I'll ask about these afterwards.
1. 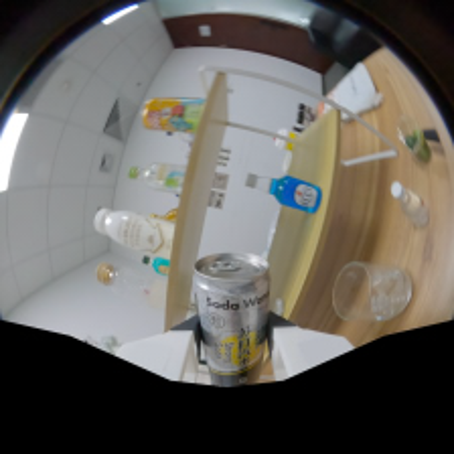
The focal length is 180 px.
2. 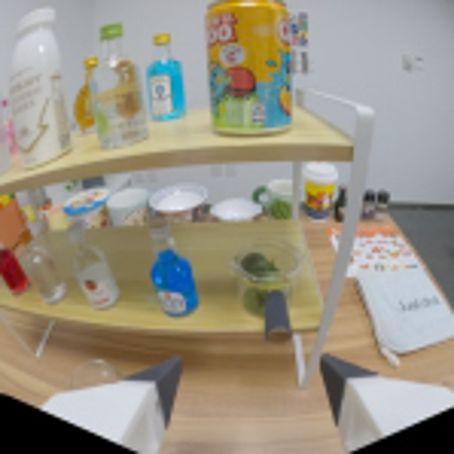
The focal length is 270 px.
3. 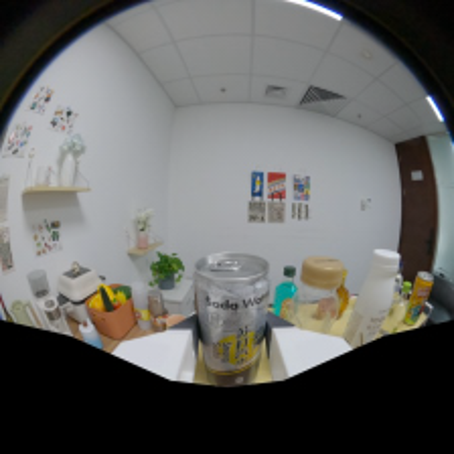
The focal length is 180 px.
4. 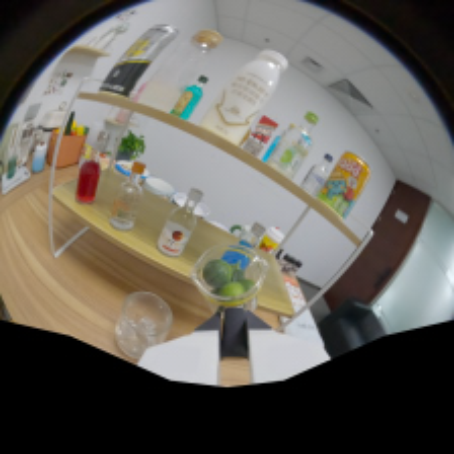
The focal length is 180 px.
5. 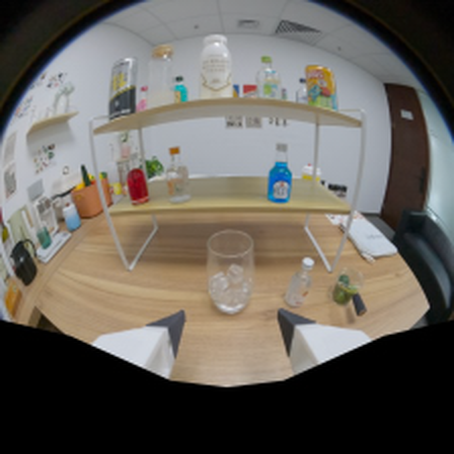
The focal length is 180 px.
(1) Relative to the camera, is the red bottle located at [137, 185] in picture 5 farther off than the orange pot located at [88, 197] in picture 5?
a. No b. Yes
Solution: a
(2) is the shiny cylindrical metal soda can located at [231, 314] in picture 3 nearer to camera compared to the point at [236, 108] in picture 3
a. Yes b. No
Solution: a
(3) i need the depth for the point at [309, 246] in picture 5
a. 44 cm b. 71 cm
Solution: a
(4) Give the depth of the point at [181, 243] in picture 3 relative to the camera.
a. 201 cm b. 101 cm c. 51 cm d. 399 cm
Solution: a
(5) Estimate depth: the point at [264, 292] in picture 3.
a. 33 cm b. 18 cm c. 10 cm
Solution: c
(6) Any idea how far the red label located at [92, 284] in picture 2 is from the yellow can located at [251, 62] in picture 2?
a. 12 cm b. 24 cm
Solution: b
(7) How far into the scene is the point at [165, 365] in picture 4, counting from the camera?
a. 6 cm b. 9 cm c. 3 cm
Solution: a
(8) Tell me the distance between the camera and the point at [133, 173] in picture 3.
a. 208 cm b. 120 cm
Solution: b
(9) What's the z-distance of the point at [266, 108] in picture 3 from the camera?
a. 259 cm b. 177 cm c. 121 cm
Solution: b
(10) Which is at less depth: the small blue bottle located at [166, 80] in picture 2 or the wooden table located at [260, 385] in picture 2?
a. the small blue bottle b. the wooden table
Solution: a
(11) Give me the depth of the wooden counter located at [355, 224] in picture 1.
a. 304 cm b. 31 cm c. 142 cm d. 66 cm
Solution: b
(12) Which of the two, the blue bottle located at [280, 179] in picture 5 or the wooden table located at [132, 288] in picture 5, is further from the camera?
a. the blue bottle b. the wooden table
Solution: b
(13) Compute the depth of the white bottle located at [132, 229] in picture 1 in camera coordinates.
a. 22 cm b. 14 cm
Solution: a
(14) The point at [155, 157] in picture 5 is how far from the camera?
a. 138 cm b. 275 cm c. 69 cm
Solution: a
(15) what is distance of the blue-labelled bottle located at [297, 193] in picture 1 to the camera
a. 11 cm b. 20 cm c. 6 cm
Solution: b
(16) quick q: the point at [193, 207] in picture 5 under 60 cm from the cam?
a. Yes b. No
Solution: a
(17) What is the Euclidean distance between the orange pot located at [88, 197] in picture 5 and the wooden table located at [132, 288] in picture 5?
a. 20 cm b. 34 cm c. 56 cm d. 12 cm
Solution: c
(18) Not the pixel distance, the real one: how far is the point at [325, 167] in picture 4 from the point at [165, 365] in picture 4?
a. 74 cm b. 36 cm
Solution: b
